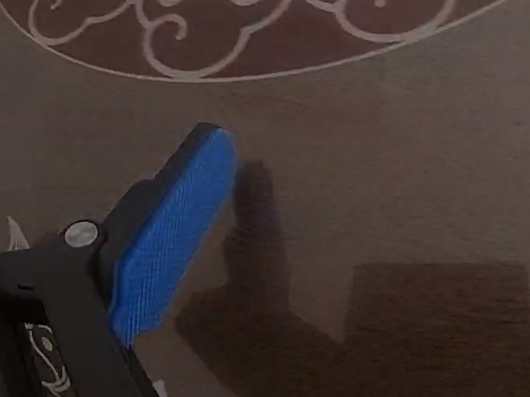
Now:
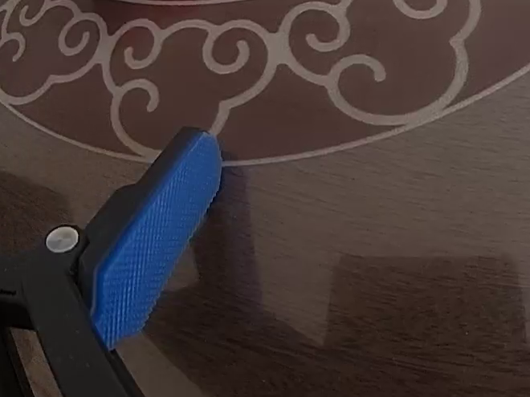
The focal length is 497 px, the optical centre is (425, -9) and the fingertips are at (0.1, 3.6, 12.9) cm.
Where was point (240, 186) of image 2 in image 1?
[262, 108]
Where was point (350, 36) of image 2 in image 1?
out of view
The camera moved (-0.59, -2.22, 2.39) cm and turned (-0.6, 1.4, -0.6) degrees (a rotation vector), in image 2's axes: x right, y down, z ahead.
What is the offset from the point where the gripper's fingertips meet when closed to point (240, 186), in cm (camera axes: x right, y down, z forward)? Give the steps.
In image 1: (262, 108)
Lens distortion: too large to triangulate
Depth ≈ 12.1 cm
Right of the camera ≈ -5.0 cm
Down from the camera ≈ 5.3 cm
From the fingertips = (right, down, depth) − fingertips = (-5.0, 5.3, 12.1) − (0.1, 3.6, 12.9) = (-5.1, 1.7, -0.8) cm
Would the fingertips close on that exact spot? no
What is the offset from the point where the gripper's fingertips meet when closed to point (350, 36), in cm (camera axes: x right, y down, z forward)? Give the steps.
In image 1: out of view, so can't triangulate
Depth ≈ 14.8 cm
Right of the camera = (x − centre x) × depth / focal length = (350 − 425) × 14.8 / 497 = -2.2 cm
Down from the camera = (y − centre y) × depth / focal length = (36 − (-9)) × 14.8 / 497 = 1.3 cm
From the fingertips = (right, down, depth) − fingertips = (-2.2, 1.3, 14.8) − (0.1, 3.6, 12.9) = (-2.3, -2.3, 1.9) cm
Would the fingertips close on that exact spot? no
